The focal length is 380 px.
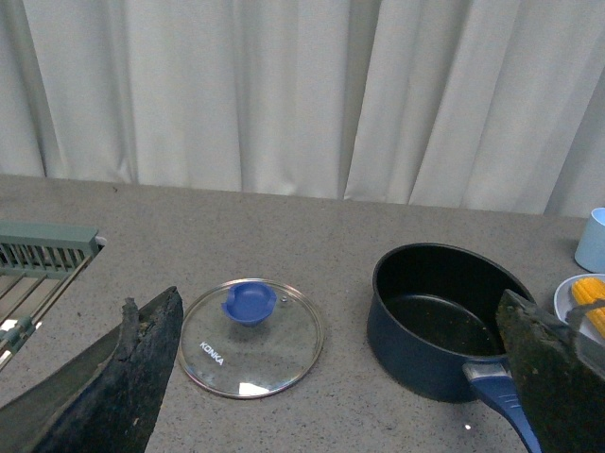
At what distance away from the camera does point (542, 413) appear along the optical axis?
8.2cm

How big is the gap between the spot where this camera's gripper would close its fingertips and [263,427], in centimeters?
30.3

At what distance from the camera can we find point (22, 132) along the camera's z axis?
0.696m

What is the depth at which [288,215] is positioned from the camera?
2.200ft

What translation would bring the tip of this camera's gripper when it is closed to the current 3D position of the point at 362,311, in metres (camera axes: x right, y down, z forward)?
(0.067, 0.084, 0.383)

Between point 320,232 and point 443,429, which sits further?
point 320,232

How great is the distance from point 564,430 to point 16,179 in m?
0.906

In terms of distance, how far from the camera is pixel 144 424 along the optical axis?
3.14 inches

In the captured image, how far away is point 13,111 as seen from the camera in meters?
0.672

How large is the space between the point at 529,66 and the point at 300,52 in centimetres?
36.2

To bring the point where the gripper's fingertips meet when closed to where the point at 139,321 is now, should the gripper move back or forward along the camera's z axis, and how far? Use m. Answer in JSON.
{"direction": "back", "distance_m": 0.021}

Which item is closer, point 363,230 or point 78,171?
point 363,230

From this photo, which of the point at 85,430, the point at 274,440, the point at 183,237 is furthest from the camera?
the point at 183,237

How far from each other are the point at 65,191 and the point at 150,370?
756 millimetres

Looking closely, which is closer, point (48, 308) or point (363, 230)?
point (48, 308)

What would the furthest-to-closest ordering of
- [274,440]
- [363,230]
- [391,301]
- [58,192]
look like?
[58,192], [363,230], [391,301], [274,440]

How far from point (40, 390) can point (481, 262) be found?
45.9cm

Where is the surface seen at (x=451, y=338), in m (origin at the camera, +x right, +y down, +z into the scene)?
(0.179, 0.127, 0.450)

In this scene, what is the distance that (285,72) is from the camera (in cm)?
60.7

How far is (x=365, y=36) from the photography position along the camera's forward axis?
0.581 meters

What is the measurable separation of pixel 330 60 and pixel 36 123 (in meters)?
0.561

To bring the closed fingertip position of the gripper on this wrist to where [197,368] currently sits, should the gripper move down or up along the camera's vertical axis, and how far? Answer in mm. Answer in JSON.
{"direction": "down", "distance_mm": 126}

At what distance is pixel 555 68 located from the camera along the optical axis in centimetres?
58.5

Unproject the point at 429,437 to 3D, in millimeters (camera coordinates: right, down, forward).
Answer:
(120, 194, 353)

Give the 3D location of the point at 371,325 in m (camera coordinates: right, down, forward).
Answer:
(0.077, 0.102, 0.416)

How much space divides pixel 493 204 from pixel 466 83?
0.829 ft

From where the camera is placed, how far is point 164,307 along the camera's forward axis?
0.284ft
